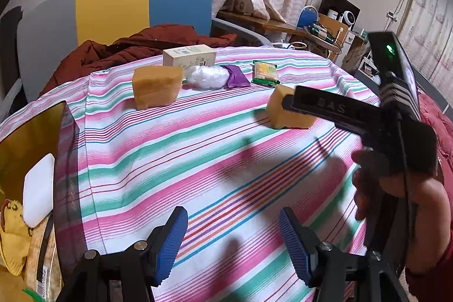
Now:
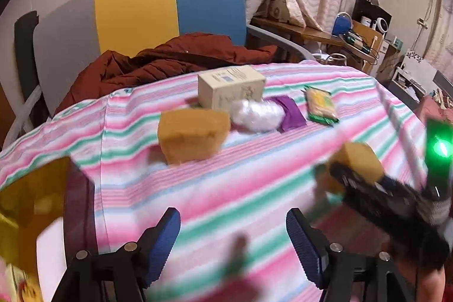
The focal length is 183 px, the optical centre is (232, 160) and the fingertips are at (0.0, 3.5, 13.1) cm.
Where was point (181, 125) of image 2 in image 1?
[148, 75]
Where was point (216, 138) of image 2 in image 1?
[173, 86]
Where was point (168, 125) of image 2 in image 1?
[140, 74]
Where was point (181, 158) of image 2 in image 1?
[147, 102]
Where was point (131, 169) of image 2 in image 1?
[109, 117]
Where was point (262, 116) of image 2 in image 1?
[210, 76]
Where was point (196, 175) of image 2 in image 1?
[157, 113]
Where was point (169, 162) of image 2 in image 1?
[138, 107]
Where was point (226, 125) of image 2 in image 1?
[179, 75]
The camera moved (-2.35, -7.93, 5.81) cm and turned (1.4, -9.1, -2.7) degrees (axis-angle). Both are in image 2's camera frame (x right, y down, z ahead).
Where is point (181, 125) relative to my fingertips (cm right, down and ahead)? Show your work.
Same point in image 1: (148, 75)
Lens distortion: too large to triangulate
Depth by eye ~ 16.5 cm
Right of the camera ~ -4.9 cm
Down from the camera ~ -3.3 cm
From the fingertips = (right, down, depth) - fingertips = (-4.9, -3.3, 16.5) - (0.0, 3.5, 13.1) = (-4.9, -6.8, 3.4) cm
Between the fingers? no
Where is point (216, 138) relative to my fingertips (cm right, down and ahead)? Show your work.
Same point in image 1: (173, 86)
Lens distortion: too large to triangulate
Depth by eye ~ 18.3 cm
Right of the camera = (x - centre x) * depth / focal length = (216 - 232) * 18.3 / 183 = -1.6 cm
Down from the camera = (y - centre y) * depth / focal length = (138 - 160) * 18.3 / 183 = -2.2 cm
From the fingertips = (right, down, depth) - fingertips = (-1.6, -2.2, 18.3) - (0.0, 3.5, 13.1) = (-1.6, -5.7, 5.2) cm
Between the fingers? no
